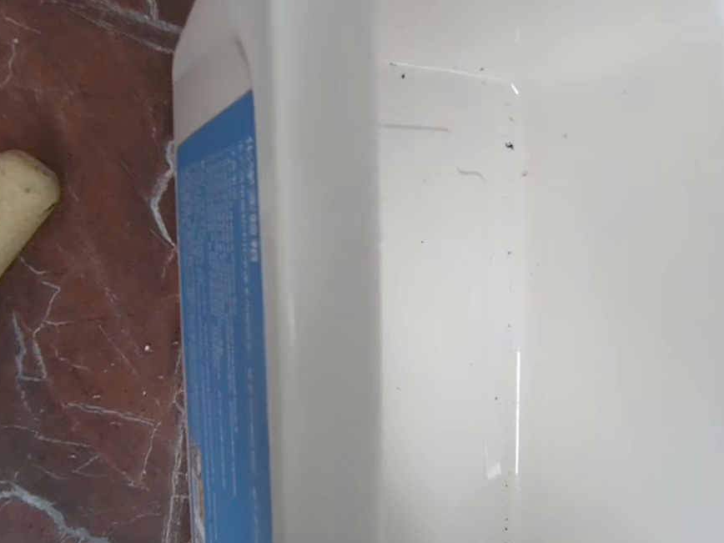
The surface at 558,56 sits 265 millimetres from the camera.
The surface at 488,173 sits 297 millimetres from the camera.
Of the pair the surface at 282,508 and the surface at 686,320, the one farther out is the surface at 686,320.
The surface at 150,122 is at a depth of 217 millimetres.
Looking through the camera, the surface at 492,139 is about 293 millimetres away.
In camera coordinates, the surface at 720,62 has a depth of 233 millimetres.
